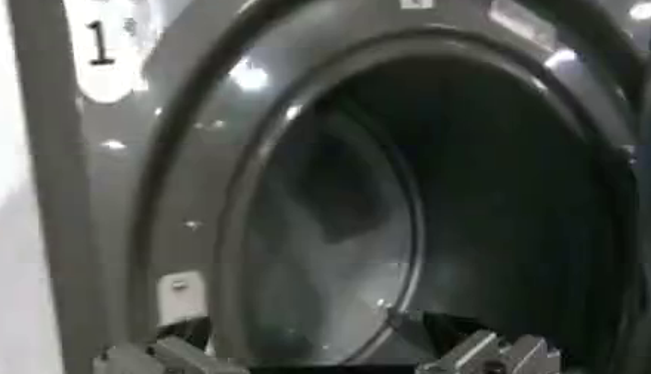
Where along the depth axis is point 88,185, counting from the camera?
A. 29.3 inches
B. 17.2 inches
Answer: B
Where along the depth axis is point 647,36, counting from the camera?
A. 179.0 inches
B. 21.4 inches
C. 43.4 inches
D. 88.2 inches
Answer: B
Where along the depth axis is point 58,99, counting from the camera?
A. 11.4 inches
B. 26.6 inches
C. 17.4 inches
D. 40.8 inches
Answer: C
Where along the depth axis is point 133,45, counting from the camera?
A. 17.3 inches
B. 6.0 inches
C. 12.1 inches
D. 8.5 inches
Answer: A
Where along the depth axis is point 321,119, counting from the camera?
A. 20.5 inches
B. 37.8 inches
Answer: A
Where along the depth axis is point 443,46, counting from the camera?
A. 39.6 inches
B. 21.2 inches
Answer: B
